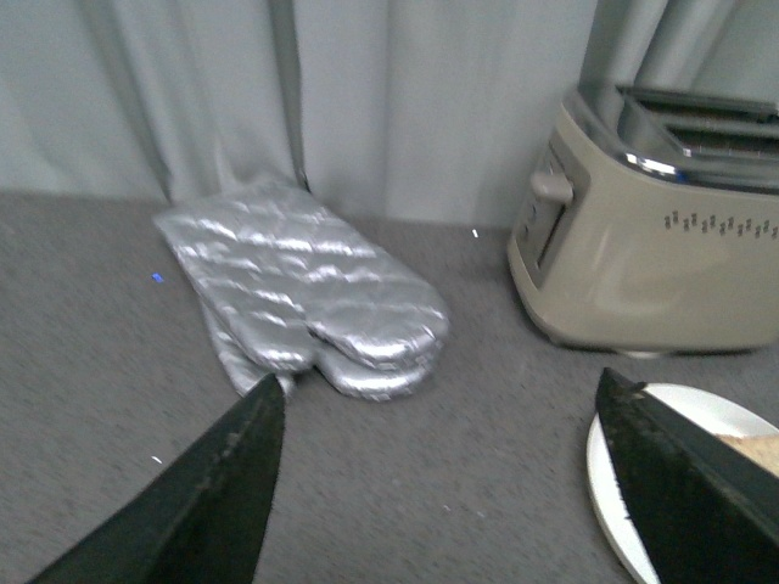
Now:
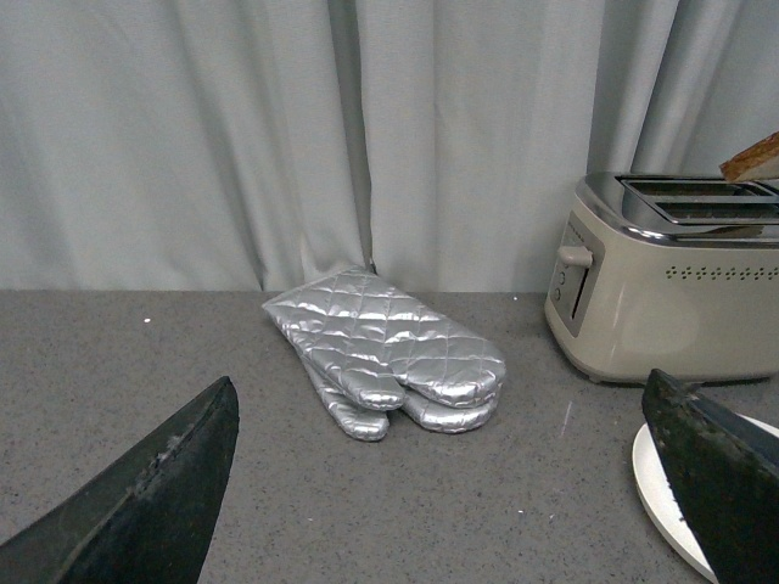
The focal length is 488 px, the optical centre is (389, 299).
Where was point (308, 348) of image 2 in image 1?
[201, 280]
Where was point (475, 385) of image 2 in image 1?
[405, 343]
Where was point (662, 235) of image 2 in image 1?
[667, 170]
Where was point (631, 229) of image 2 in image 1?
[628, 158]
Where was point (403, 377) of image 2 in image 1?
[318, 327]
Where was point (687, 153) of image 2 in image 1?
[703, 68]
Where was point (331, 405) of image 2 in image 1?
[223, 357]
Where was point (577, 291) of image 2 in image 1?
[548, 232]
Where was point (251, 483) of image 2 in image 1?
[102, 456]
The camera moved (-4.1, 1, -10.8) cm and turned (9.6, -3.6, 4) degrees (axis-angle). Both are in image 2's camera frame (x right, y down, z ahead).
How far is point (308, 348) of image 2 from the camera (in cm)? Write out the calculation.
Same point in image 1: (201, 280)
Lens distortion: small
Without the rotation = (201, 280) rotated by (-9.6, 3.6, -4) degrees = (236, 374)
Shift in x = 236 - 308 = -72 px
Pixels from centre = 236 - 389 = -153 px
Depth = (focal length · move right - pixels from centre · move ahead) / shift = (488 · (-4.1) - (-153) · (-10.8)) / (-72) = (-2000.8 - 1652.4) / (-72) = -3653.2 / (-72) = 50.7 cm
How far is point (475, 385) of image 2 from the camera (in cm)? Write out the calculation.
Same point in image 1: (405, 343)
Lens distortion: small
Without the rotation = (405, 343) rotated by (-9.6, 3.6, -4) degrees = (443, 425)
Shift in y = 425 - 385 = 40 px
Pixels from centre = 425 - 299 = 126 px
Depth = (focal length · move down - pixels from centre · move ahead) / shift = (488 · 1 - 126 · (-10.8)) / 40 = (488 - (-1360.8)) / 40 = 1848.8 / 40 = 46.2 cm
